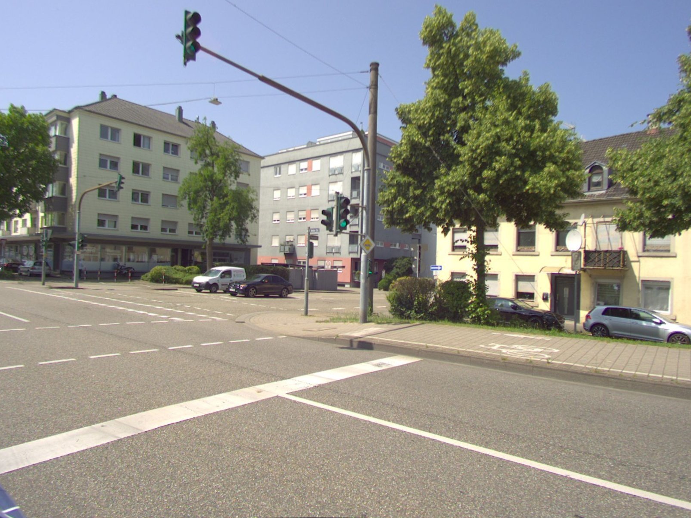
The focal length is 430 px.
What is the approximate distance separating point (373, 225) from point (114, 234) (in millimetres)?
34872

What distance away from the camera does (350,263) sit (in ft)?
195

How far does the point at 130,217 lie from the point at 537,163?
39640mm

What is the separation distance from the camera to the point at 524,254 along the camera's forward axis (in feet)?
84.0

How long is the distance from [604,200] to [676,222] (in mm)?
11337

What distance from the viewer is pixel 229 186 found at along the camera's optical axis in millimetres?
44262

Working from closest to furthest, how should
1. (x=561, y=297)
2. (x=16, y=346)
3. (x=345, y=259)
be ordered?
(x=16, y=346) → (x=561, y=297) → (x=345, y=259)

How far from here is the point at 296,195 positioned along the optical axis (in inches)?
2598

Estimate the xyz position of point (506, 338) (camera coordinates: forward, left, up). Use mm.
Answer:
(9497, -3444, -1649)

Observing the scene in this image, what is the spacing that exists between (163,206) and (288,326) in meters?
38.5

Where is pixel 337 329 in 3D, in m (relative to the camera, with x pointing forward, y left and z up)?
(11.62, 0.25, -1.84)

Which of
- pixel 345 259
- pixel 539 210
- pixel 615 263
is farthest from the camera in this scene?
pixel 345 259

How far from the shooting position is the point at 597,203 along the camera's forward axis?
23.1m

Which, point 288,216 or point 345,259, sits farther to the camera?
point 288,216

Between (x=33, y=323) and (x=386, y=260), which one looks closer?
(x=33, y=323)

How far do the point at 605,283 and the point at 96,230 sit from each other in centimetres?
4132

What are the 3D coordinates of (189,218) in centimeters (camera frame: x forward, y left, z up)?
(4805, 1785, 453)

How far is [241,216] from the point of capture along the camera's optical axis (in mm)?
38094

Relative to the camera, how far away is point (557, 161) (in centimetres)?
1494

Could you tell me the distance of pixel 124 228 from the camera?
4221cm

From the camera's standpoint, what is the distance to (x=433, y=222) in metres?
16.1

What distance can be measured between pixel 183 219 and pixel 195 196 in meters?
8.80

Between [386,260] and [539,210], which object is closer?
[539,210]
